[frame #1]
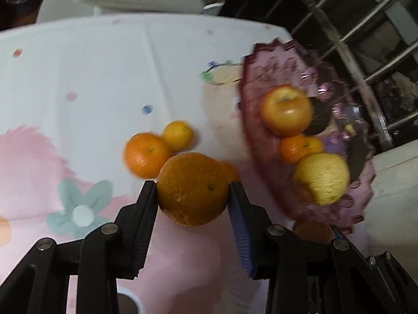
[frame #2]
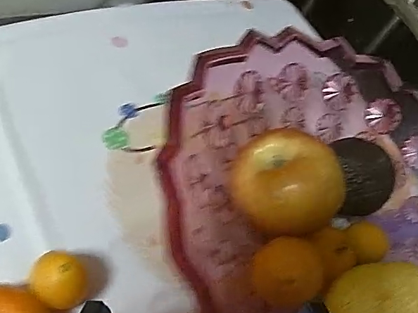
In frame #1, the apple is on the right.
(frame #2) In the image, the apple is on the right.
